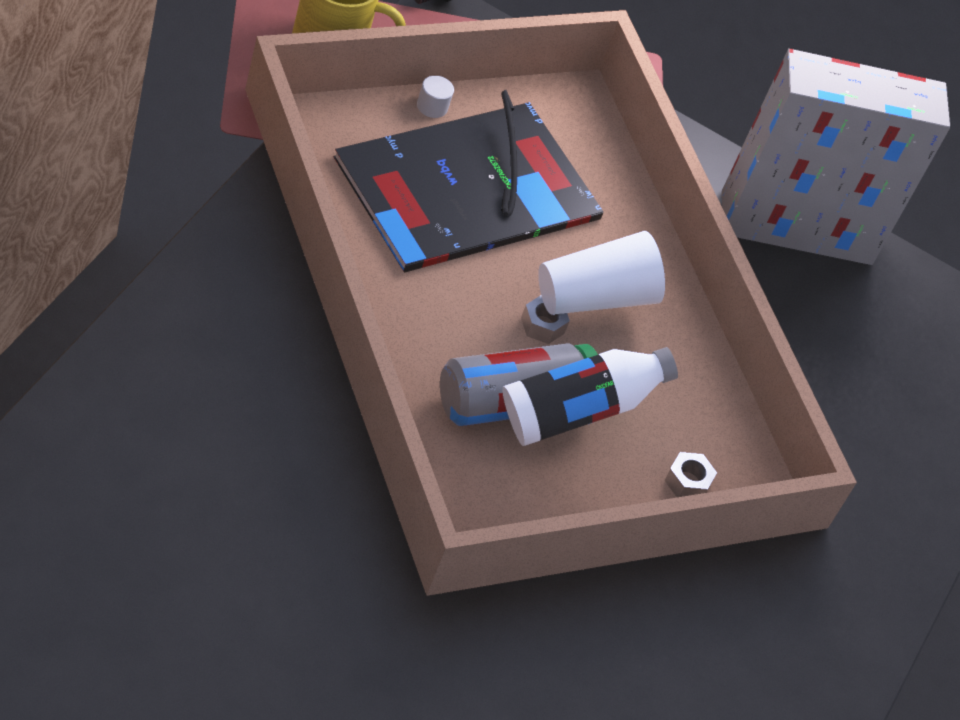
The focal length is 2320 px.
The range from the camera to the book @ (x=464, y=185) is 2.29 m.
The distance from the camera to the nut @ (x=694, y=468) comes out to 2.14 m.
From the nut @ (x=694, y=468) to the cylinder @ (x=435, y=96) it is 0.48 m.
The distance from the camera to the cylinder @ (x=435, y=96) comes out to 2.33 m.
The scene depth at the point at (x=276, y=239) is 2.21 m.
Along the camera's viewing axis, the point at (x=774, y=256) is 2.35 m out.
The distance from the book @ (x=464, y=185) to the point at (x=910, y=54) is 1.59 m.
